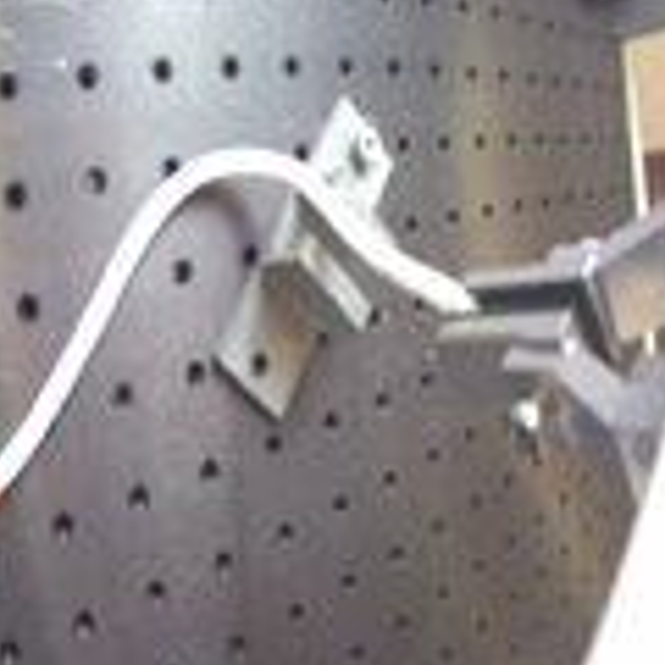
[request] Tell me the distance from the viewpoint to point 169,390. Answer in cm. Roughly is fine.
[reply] Around 18 cm.
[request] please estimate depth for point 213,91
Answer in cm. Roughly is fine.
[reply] Around 18 cm.
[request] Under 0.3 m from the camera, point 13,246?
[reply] Yes.
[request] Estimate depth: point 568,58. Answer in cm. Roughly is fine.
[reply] Around 31 cm.
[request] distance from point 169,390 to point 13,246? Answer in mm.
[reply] Around 59 mm.
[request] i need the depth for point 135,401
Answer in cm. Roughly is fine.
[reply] Around 17 cm.
